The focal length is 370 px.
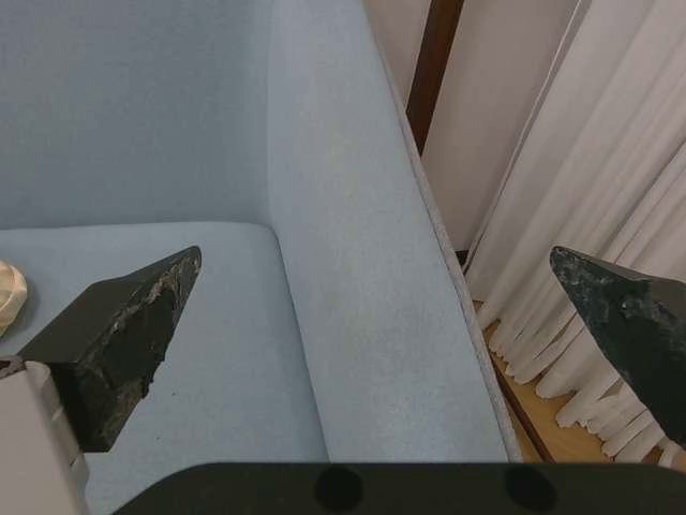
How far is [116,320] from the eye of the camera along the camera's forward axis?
0.222 ft

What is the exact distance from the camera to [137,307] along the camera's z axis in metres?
0.074

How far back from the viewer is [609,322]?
85 mm

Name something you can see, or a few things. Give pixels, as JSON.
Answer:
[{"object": "wooden floor", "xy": [547, 413]}]
